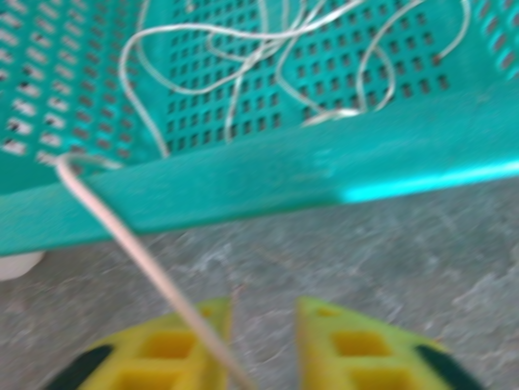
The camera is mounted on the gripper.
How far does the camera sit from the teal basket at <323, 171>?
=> Approximately 2.3 inches.
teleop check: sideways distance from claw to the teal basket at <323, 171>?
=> Maybe 0.4 inches right.
